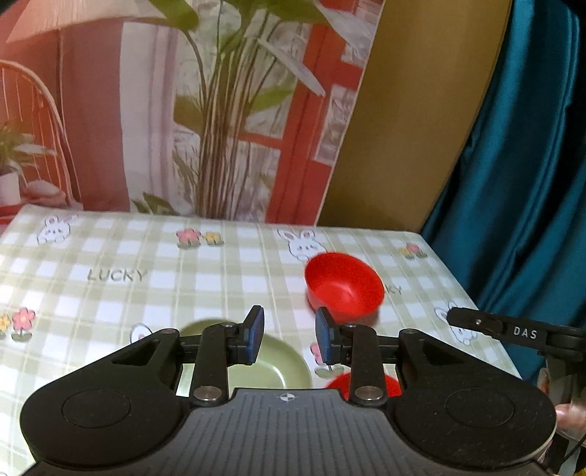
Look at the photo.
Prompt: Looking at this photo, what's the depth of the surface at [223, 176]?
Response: Approx. 18.2in

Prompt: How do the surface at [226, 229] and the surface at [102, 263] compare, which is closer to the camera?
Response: The surface at [102, 263]

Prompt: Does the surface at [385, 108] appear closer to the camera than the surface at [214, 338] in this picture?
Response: No

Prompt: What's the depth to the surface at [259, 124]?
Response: Approx. 15.8in

